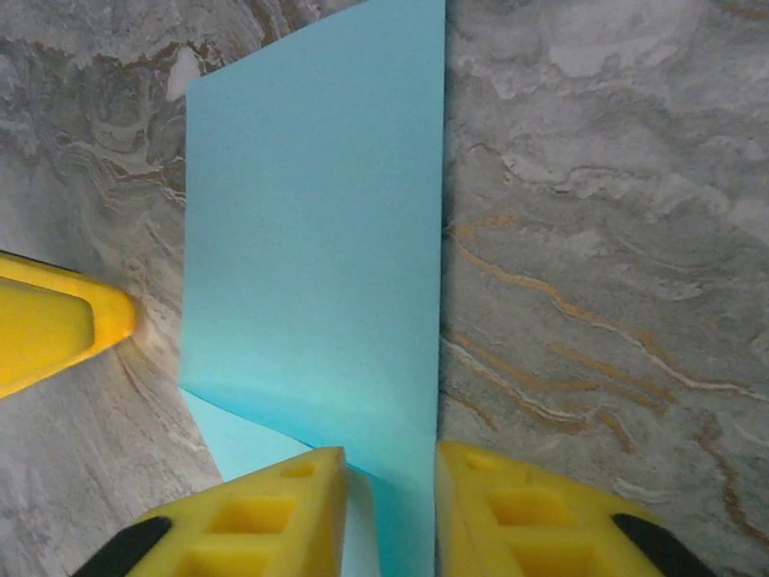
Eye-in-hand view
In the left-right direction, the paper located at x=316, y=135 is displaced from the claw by 2cm left.
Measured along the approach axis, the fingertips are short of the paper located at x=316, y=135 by 6cm.
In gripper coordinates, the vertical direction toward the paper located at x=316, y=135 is up.
